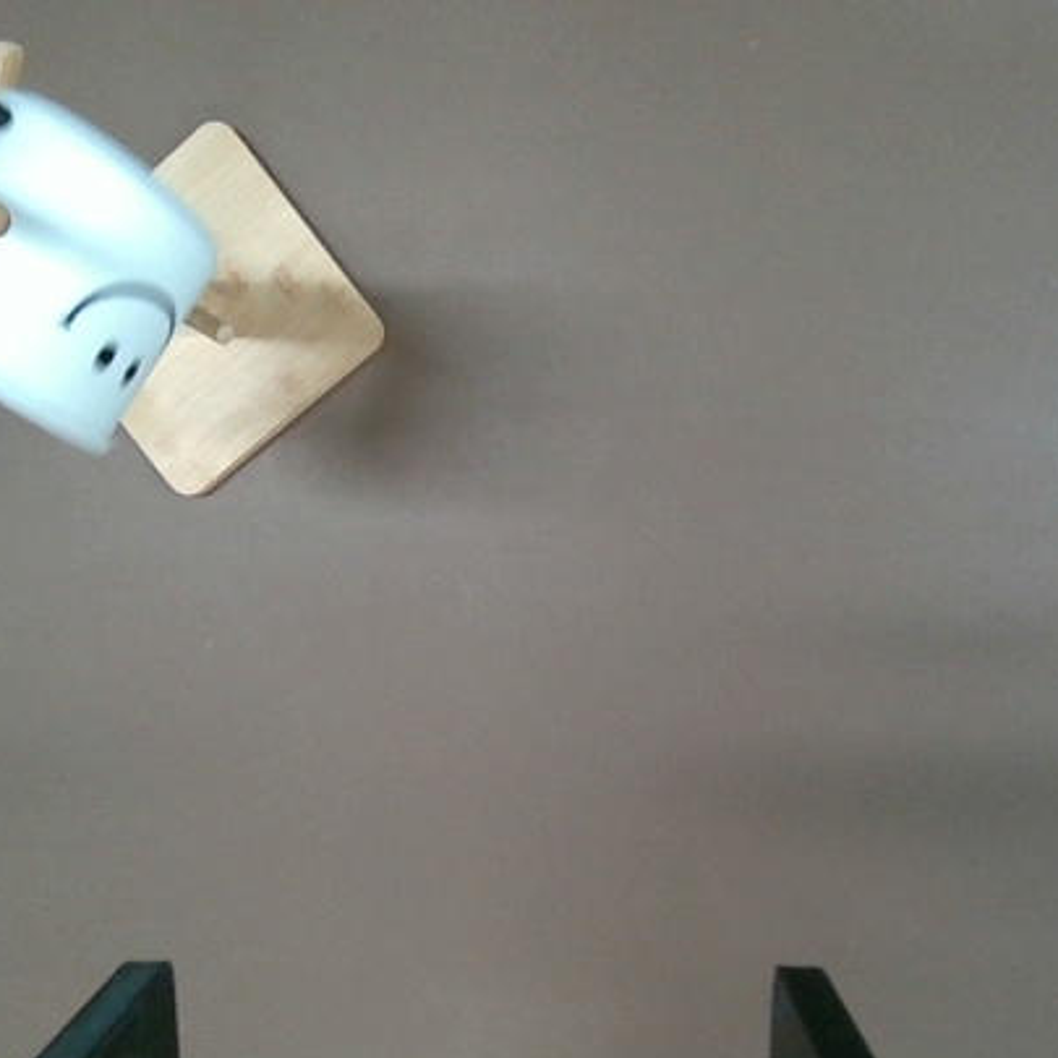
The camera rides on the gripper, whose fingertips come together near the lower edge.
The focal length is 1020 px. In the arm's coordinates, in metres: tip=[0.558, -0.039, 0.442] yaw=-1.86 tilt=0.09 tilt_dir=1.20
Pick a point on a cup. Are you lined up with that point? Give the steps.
Cup: at (50, 314)
Where the gripper would land: (590, 680)
Offset right in the picture: about -0.156 m
Offset up in the picture: about 0.155 m
Picture right, in the arm's axes = (cos(yaw), sin(yaw)) = (cos(-1.86), sin(-1.86)) = (-0.285, -0.958)
Picture up, in the arm's axes = (-sin(yaw), cos(yaw)) = (0.958, -0.285)
Move = offset right * picture right + offset up * picture up = -0.156 * (-0.285, -0.958) + 0.155 * (0.958, -0.285) = (0.193, 0.105) m
New position = tip + move = (0.558, -0.039) + (0.193, 0.105) = (0.751, 0.066) m
Distance to move = sqrt(0.193^2 + 0.105^2) = 0.220 m
Lined up (within 0.02 m)? 0.220 >= 0.02, so no
